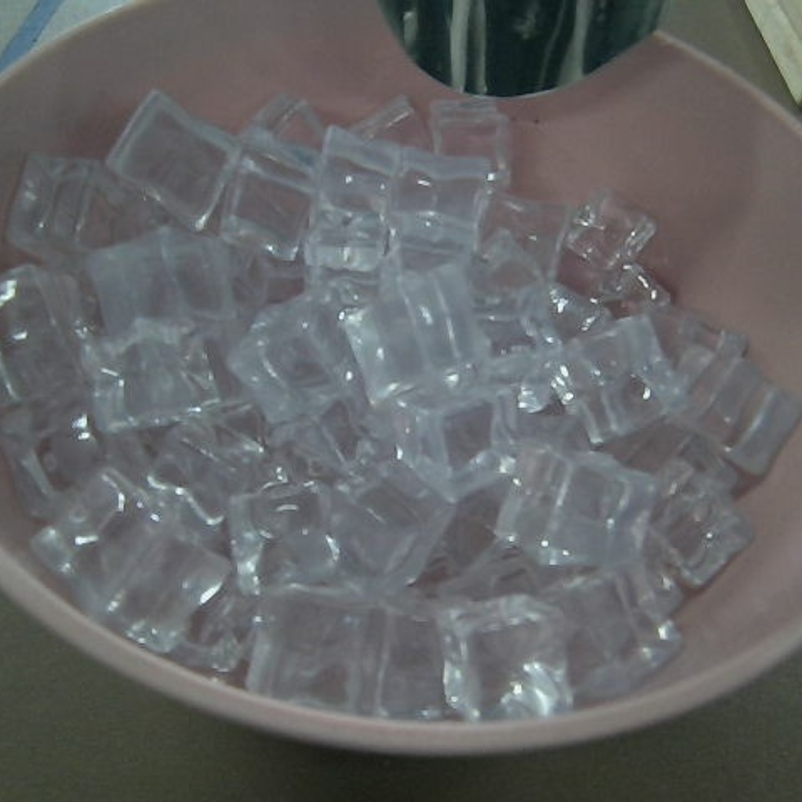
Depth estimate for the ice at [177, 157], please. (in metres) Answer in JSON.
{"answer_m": 0.19}

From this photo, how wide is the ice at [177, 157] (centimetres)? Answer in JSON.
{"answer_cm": 3}

